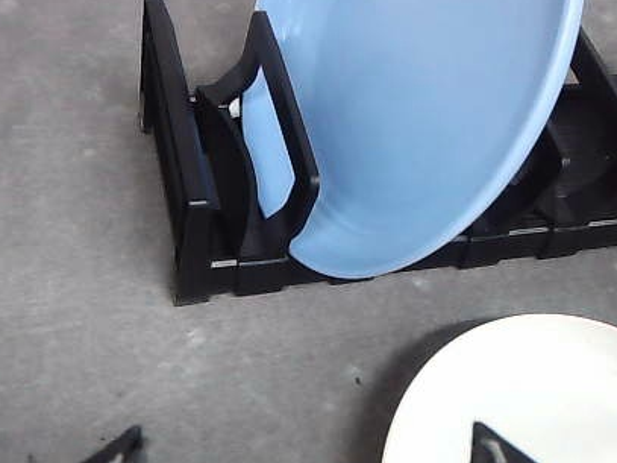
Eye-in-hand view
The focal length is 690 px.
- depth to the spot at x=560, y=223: 0.378 meters
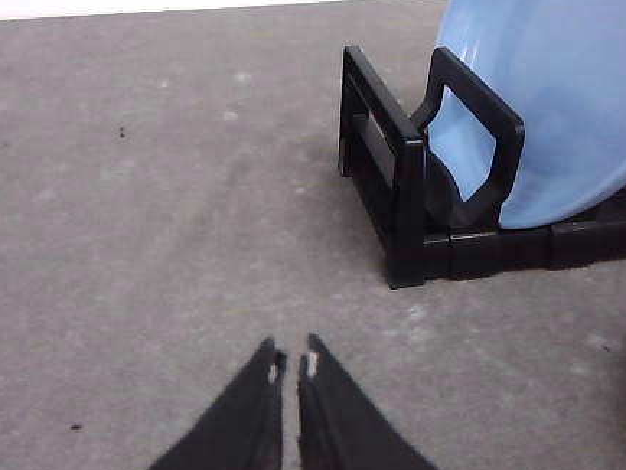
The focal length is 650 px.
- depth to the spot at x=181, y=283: 0.319 meters
